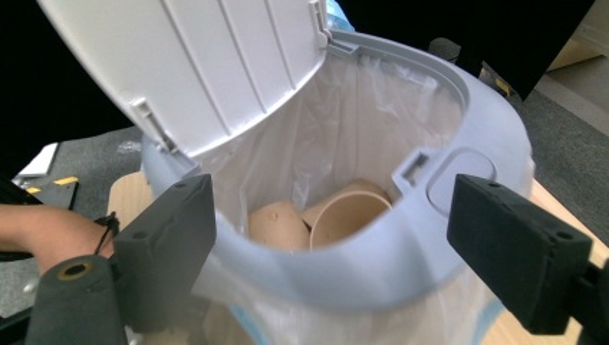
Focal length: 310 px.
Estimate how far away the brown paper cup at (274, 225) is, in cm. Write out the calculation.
Physical size ≈ 5.3 cm
Edge pixels: (249, 225), (303, 225)
Size in the image = 303 − 249 = 54 px
Distance from the camera = focal length × physical size ÷ size in the image = 310 × 5.3 ÷ 54 = 30.4 cm
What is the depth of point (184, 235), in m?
0.069
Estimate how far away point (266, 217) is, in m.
0.298
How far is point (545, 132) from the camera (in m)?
1.336
